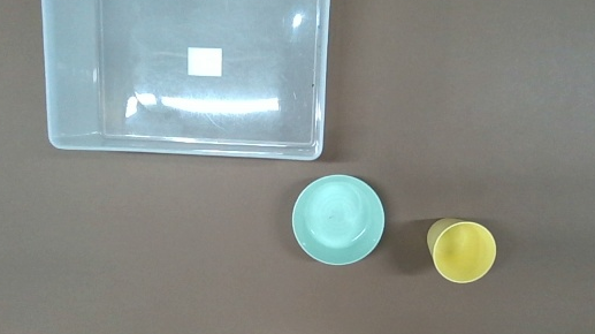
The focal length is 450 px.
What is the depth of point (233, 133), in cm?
61.0
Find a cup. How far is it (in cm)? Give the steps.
Location: (463, 251)
Opposite edges: (428, 251), (496, 251)
Apparent span = 496 - 428 = 68 px
True span ≈ 8.6 cm
Depth = focal length × true span / apparent span = 450 × 8.6 / 68 = 56.9 cm
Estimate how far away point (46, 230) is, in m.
0.638
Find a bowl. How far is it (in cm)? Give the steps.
Location: (337, 220)
Opposite edges: (291, 219), (384, 219)
Apparent span = 384 - 291 = 93 px
True span ≈ 12.6 cm
Depth = focal length × true span / apparent span = 450 × 12.6 / 93 = 61.0 cm
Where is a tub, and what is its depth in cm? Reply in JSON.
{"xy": [69, 54], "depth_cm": 54.9}
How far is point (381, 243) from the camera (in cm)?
63.2
